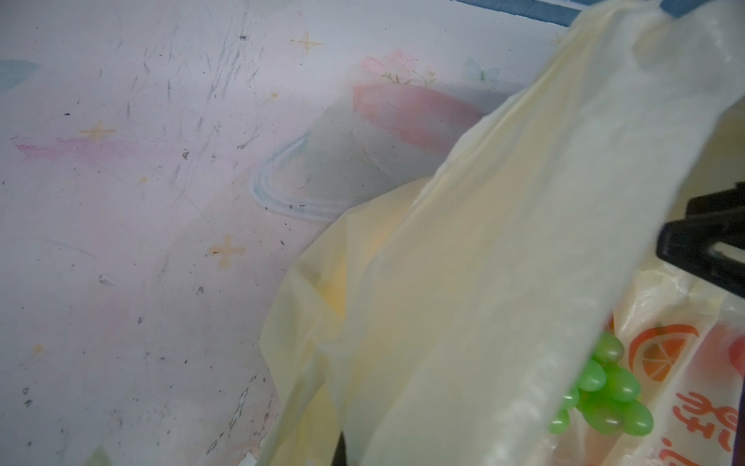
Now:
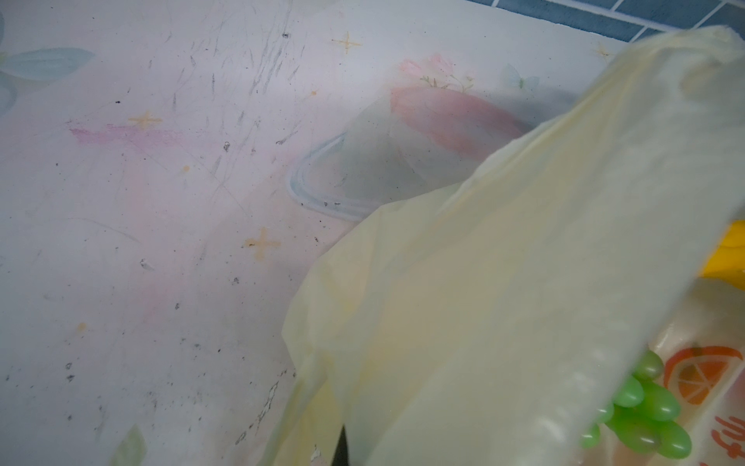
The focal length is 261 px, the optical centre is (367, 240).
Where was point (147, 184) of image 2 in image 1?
[103, 198]
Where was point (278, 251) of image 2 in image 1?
[243, 257]
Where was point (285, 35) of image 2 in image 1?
[243, 37]
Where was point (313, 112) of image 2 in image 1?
[274, 114]
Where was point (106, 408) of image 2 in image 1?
[68, 430]
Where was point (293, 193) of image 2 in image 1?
[256, 197]
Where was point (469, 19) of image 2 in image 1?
[430, 14]
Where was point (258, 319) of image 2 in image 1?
[225, 327]
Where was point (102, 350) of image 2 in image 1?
[61, 371]
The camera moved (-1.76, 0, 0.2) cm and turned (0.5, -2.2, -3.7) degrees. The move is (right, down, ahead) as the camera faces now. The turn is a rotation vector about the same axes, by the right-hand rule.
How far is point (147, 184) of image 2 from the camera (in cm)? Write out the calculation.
In image 1: (103, 198)
Lens distortion: small
Without the rotation = (103, 198) rotated by (-0.5, 2.2, 3.7) degrees = (126, 186)
Disparity in x = 126 - 147 = -21 px
Pixels from centre = 126 - 367 = -241 px
Depth = (focal length * move right - pixels from centre * move ahead) / disparity = (261 * (-1.76) - (-241) * 0.2) / (-21) = (-459.36 - (-48.2)) / (-21) = -411.16 / (-21) = 19.6 cm
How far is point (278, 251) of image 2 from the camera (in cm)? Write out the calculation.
In image 1: (243, 257)
Lens distortion: small
Without the rotation = (243, 257) rotated by (-0.5, 2.2, 3.7) degrees = (254, 251)
Disparity in x = 254 - 278 = -24 px
Pixels from centre = 254 - 367 = -113 px
Depth = (focal length * move right - pixels from centre * move ahead) / disparity = (261 * (-1.76) - (-113) * 0.2) / (-24) = (-459.36 - (-22.6)) / (-24) = -436.76 / (-24) = 18.2 cm
